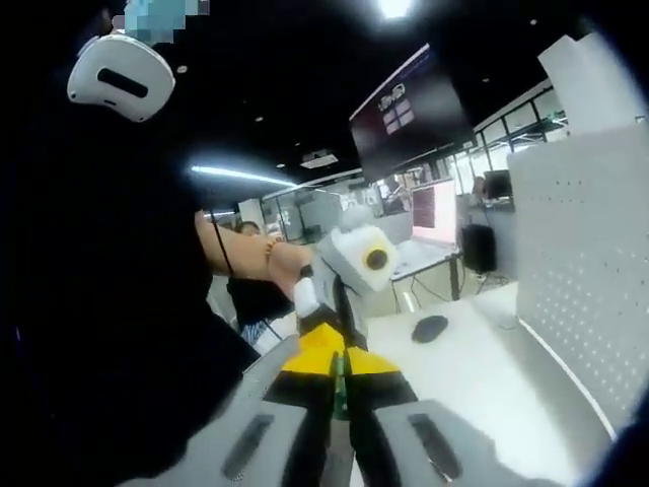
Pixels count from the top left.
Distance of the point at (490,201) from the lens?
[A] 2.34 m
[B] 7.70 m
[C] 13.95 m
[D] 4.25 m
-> [A]
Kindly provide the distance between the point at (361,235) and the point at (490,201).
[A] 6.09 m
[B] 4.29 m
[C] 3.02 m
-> [C]
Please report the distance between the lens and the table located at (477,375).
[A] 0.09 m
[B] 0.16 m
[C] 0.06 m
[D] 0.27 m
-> [D]
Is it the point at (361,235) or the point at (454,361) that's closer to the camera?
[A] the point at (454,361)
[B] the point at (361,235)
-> [B]
